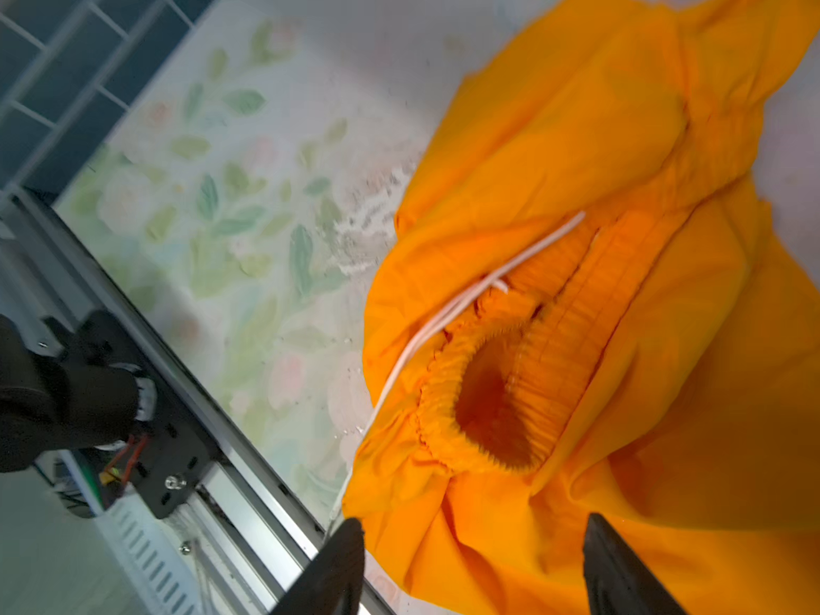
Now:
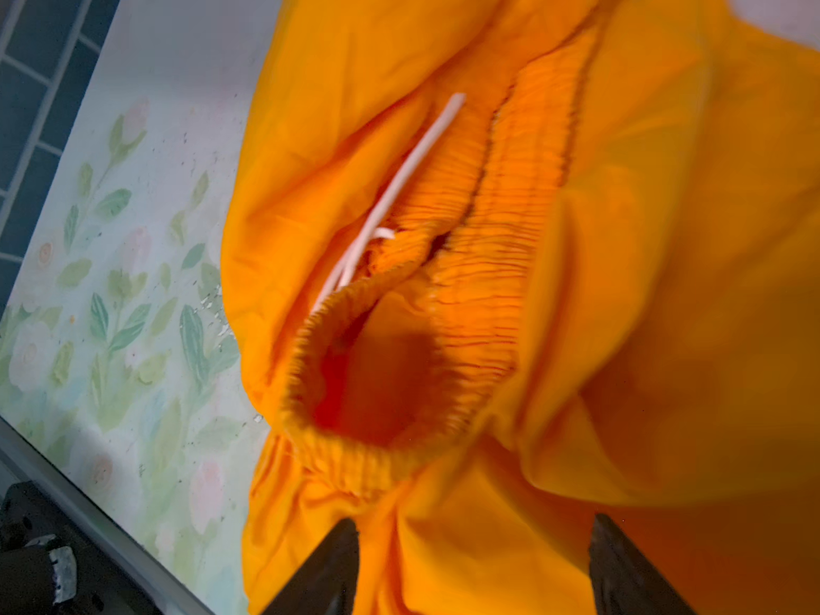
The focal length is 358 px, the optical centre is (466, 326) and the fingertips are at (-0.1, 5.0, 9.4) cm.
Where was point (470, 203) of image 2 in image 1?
[563, 286]
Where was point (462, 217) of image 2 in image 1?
[555, 295]
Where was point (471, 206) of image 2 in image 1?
[563, 288]
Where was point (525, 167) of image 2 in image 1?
[609, 279]
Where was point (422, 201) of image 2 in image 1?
[532, 272]
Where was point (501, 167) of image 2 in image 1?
[592, 270]
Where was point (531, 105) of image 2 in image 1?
[628, 238]
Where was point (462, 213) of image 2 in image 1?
[556, 291]
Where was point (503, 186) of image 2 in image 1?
[589, 284]
